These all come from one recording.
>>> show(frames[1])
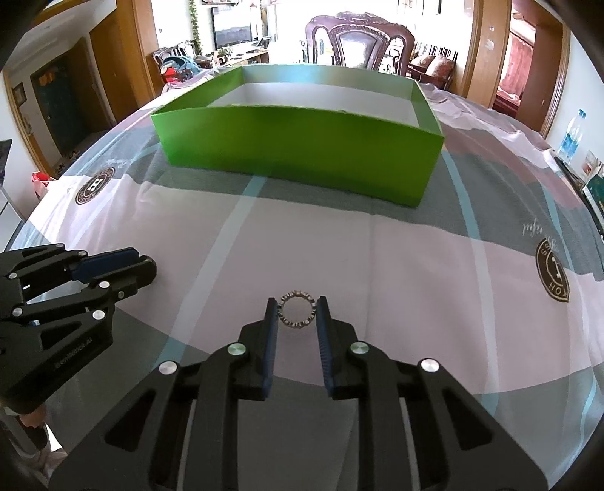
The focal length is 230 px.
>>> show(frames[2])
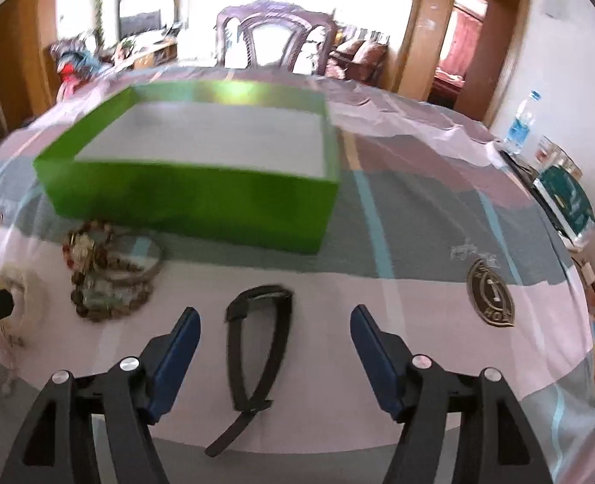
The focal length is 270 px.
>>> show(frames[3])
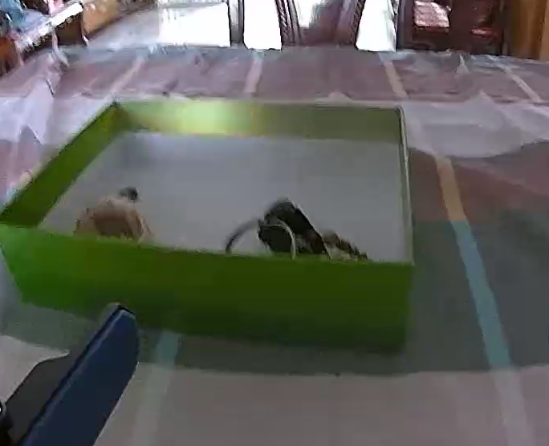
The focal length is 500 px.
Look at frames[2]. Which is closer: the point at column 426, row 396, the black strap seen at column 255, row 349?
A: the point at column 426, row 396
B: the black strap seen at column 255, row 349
A
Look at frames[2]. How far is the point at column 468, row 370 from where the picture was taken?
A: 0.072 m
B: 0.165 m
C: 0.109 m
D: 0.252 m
B
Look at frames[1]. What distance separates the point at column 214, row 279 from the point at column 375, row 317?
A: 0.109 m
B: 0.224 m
A
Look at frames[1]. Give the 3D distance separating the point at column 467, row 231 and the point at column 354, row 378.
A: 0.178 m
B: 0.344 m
A
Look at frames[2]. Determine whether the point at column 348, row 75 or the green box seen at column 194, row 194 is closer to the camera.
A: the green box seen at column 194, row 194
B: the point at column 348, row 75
A
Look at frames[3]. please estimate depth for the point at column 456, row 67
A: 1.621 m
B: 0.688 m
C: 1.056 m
B
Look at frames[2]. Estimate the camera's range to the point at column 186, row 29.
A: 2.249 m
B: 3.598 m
B
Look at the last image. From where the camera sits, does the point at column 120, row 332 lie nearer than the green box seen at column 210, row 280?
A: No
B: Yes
B
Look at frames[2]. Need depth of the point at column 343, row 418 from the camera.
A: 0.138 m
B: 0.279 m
A
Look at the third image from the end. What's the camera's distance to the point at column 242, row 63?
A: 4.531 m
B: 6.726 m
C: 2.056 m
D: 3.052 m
D
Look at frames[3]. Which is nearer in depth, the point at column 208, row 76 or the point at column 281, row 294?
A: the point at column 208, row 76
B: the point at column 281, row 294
B
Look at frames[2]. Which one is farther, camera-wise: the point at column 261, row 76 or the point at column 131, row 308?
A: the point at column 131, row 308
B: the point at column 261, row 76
B
